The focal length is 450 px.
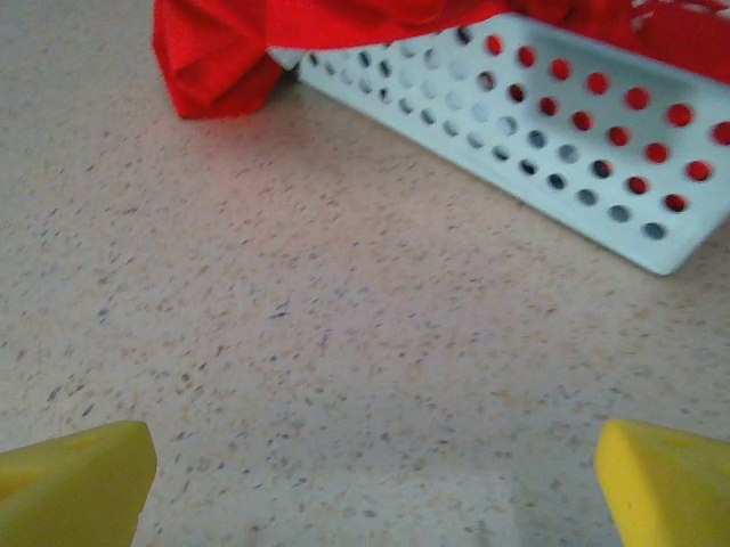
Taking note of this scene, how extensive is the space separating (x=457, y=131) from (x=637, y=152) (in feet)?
0.288

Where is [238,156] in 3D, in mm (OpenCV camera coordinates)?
(-71, -68, 248)

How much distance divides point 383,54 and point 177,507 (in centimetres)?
21.6

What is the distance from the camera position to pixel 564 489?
0.143m

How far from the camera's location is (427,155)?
0.817ft

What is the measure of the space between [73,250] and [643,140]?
244 mm

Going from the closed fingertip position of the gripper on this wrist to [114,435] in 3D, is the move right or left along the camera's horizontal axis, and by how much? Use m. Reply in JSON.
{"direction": "left", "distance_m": 0.048}

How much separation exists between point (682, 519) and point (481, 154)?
0.594 ft

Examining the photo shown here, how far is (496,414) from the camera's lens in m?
0.158

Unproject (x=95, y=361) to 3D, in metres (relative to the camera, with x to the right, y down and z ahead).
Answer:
(-0.105, 0.032, 0.170)

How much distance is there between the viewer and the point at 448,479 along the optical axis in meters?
0.145

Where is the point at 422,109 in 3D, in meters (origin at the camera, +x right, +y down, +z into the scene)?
(0.029, -0.087, 0.232)

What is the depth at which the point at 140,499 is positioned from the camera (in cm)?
9.0

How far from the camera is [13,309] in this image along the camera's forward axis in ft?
0.608

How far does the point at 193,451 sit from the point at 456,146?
0.603 feet

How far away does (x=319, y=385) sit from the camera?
0.165 metres

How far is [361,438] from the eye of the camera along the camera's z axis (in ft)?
0.502

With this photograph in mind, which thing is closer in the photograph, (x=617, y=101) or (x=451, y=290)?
(x=617, y=101)

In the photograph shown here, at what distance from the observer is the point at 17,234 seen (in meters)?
0.211

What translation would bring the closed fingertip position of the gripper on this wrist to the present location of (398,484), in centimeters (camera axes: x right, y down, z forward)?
(0.9, 3.2, 5.1)

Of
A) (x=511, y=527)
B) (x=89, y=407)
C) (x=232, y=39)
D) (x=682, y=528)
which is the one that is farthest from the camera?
(x=232, y=39)

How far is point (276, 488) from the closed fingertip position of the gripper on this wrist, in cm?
6.7

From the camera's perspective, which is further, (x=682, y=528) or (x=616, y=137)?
(x=616, y=137)

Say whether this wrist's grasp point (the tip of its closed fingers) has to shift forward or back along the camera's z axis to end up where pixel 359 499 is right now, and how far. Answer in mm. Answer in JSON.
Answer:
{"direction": "forward", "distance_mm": 48}

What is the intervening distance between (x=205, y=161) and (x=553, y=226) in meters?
0.186

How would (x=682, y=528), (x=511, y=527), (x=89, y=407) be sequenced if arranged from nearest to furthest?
(x=682, y=528), (x=511, y=527), (x=89, y=407)

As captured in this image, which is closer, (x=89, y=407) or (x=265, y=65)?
(x=89, y=407)
